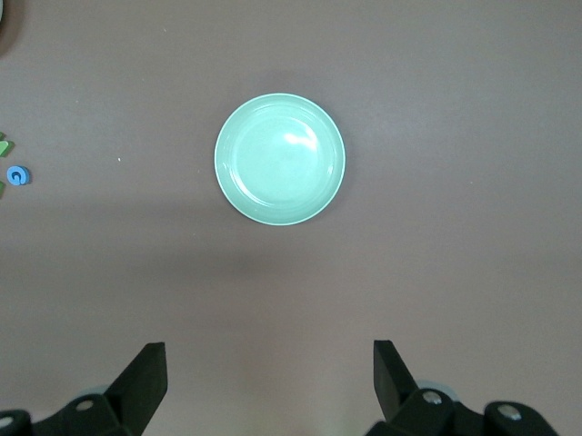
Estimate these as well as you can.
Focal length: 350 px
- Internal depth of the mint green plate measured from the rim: 2 centimeters
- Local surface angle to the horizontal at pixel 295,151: 1°
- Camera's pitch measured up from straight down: 10°
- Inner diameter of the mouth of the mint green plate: 18 centimeters
